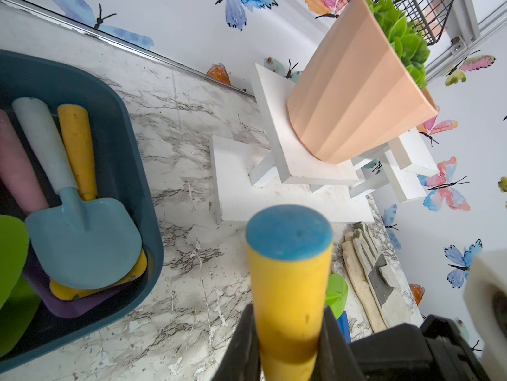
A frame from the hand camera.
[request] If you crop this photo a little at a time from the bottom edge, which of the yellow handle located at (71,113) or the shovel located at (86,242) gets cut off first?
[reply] The shovel
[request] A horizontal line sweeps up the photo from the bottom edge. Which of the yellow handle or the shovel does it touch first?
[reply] The shovel
